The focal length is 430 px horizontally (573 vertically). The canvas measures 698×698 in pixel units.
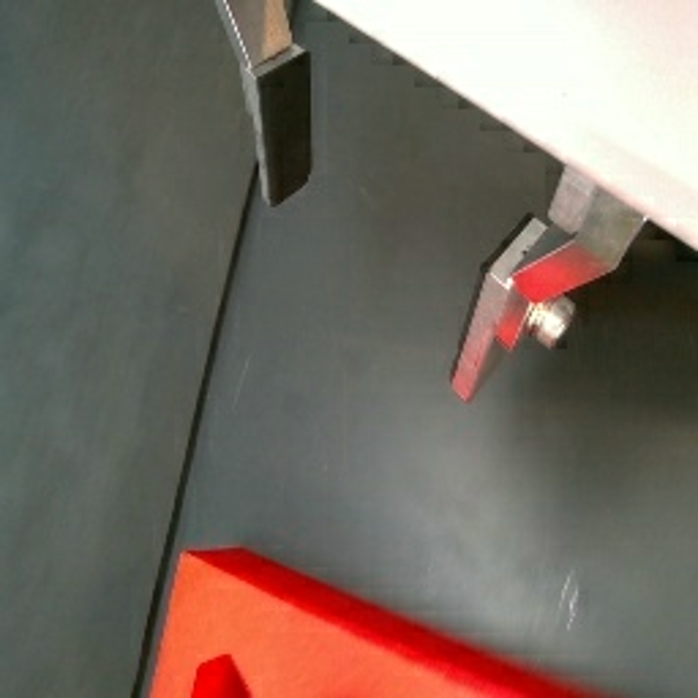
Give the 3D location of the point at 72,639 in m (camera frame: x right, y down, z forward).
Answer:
(-0.162, 0.130, 0.254)

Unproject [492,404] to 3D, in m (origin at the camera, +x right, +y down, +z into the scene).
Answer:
(0.079, 0.021, 0.221)

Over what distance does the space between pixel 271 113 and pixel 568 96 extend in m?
0.11

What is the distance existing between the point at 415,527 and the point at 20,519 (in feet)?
0.74

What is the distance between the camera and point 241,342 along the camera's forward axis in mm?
295

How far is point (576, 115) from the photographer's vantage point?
0.209 ft

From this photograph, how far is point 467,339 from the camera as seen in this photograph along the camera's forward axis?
122 mm

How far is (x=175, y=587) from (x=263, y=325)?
13.1 cm

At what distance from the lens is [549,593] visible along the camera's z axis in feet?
0.64

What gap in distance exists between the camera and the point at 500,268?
10.7 centimetres

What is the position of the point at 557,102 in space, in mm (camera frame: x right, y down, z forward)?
(33, -29, 65)

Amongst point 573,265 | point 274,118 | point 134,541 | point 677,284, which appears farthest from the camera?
point 134,541

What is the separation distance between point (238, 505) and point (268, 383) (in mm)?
61

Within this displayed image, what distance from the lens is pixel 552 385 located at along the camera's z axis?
212 millimetres

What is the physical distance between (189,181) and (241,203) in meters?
0.04

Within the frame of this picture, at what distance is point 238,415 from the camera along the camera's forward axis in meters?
0.28

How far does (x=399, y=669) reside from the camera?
16.7cm

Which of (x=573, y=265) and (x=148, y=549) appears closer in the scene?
(x=573, y=265)

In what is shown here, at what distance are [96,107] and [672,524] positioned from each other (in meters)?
0.36

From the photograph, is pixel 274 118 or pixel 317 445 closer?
pixel 274 118

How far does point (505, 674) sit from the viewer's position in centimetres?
17.6

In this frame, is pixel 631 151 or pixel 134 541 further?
pixel 134 541

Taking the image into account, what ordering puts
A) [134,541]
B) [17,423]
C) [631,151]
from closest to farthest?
[631,151], [17,423], [134,541]
